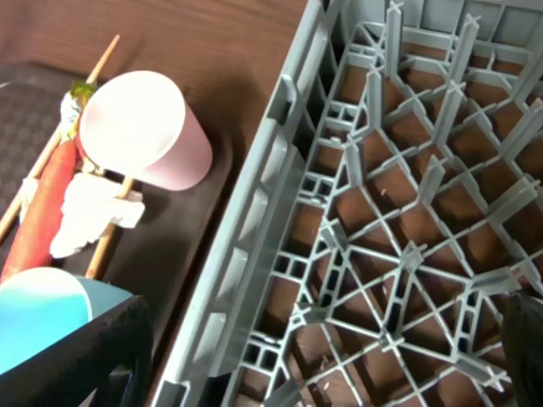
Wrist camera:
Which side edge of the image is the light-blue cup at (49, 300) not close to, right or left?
right
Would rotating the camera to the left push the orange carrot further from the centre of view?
no
